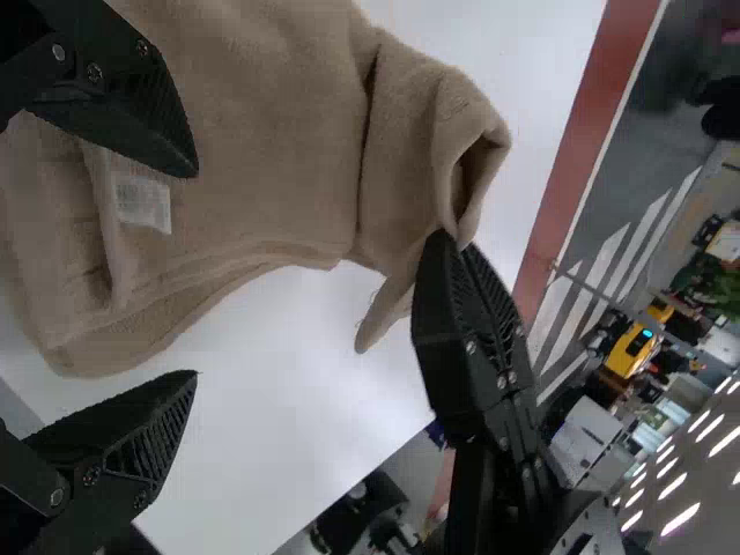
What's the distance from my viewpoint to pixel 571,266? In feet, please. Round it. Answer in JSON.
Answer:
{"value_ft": 13}
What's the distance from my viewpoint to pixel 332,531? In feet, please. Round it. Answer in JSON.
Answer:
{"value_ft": 10}
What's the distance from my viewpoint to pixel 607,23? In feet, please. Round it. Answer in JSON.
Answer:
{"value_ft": 7}
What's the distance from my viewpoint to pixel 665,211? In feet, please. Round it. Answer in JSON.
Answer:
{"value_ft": 18}
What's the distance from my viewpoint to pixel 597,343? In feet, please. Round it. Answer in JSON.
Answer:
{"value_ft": 23}
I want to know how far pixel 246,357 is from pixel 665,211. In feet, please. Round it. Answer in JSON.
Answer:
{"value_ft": 21}
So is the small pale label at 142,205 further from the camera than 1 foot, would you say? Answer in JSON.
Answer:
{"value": false}
